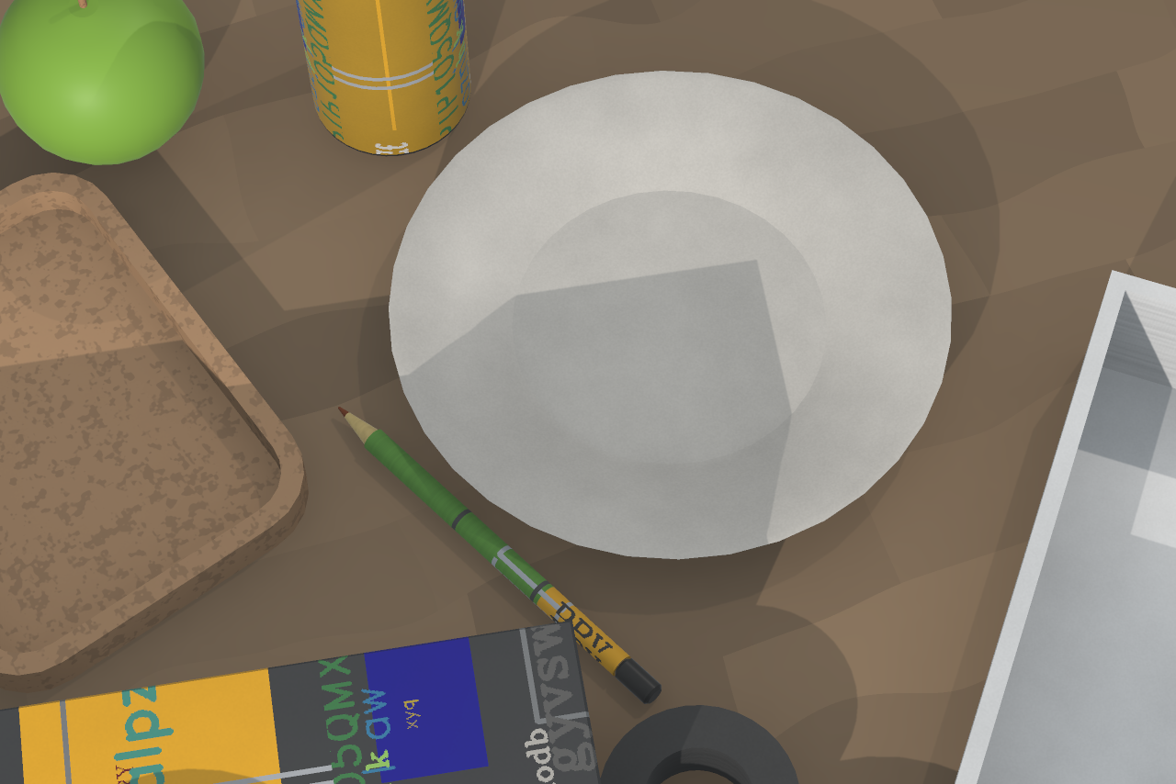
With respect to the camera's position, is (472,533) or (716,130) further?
(716,130)

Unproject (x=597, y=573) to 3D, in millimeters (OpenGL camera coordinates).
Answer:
(3, -56, -828)

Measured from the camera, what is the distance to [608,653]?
0.808 m

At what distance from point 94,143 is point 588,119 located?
0.526 ft

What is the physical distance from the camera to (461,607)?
32.42 inches

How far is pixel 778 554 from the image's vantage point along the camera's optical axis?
0.831 metres

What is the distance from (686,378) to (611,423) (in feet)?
0.094

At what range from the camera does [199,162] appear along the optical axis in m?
0.900

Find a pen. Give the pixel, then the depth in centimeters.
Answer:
(505, 559), 82.2 centimeters

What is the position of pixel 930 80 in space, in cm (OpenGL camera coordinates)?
(11.6, 10.5, -91.3)

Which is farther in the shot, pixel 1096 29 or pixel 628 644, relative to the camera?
pixel 1096 29

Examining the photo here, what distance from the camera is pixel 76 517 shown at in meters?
0.836

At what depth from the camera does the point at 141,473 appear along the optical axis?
843 millimetres

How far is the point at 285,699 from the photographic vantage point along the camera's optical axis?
0.739 metres

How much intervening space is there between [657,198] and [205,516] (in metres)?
0.181

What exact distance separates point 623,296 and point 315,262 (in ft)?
0.333

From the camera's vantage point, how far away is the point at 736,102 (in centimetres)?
89.1
